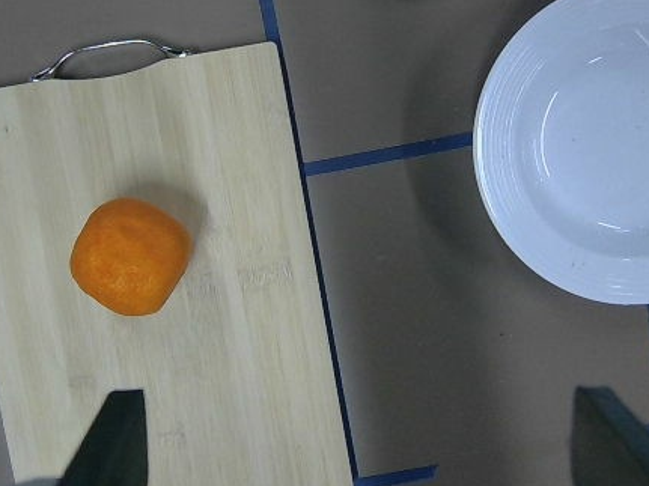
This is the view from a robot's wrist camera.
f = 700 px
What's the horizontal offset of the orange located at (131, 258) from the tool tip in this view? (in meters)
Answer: left: 0.118 meters
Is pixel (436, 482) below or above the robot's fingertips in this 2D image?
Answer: below
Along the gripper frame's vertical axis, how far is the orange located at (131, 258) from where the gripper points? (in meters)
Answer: down: 0.037 meters
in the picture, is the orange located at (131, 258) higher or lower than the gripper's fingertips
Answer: higher
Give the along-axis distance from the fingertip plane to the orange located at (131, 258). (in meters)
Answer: 0.270 meters
